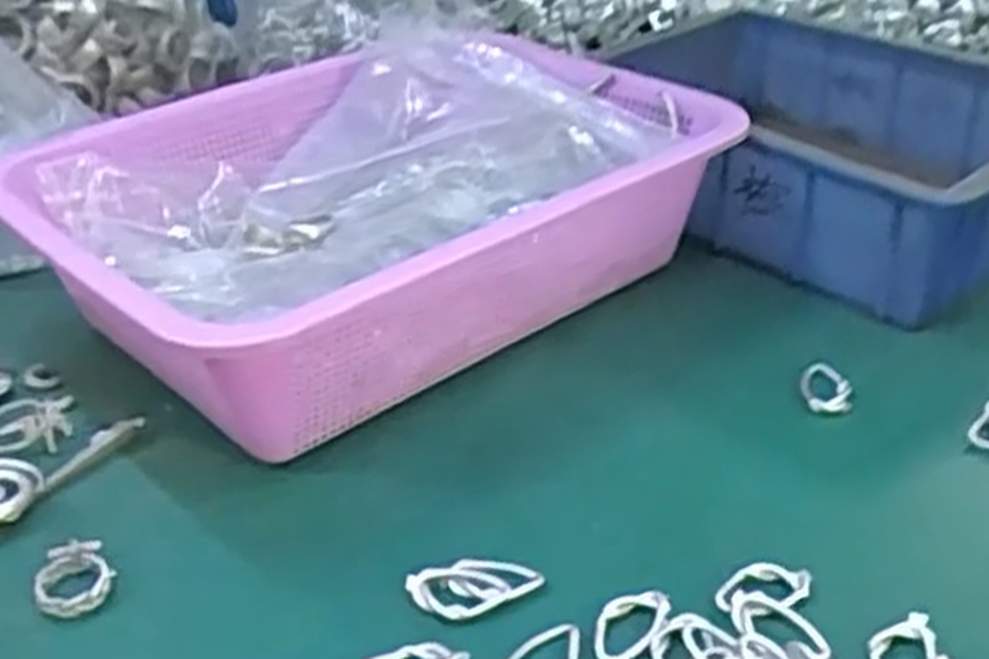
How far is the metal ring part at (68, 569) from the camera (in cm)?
38.2
